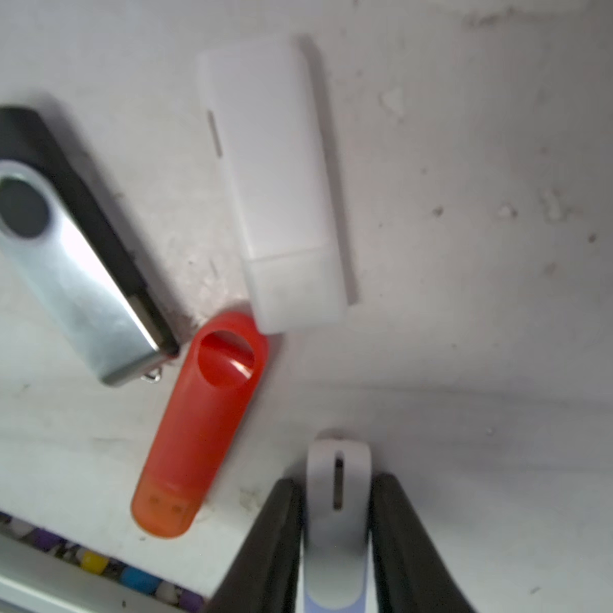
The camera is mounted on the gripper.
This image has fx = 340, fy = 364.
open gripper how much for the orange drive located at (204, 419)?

Approximately 1.7 cm.

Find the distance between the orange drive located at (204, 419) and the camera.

Around 8.1 cm.

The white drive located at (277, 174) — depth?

The camera is 6.8 cm from the white drive located at (277, 174).

